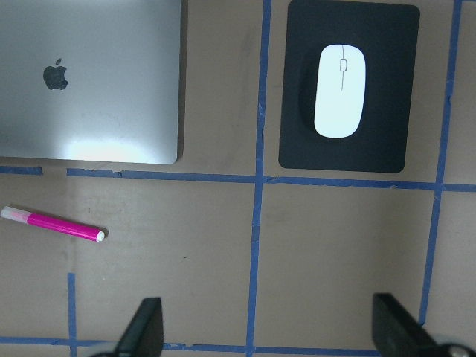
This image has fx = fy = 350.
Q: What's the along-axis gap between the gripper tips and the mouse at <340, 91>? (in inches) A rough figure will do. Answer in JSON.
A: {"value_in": 11}
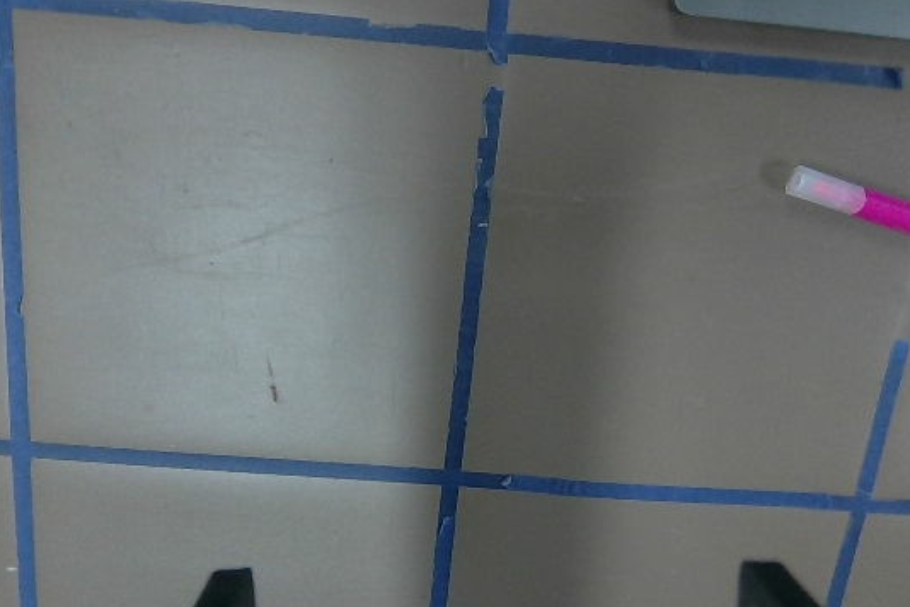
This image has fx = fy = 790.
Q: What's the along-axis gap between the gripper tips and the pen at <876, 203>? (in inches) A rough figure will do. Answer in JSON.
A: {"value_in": 10}
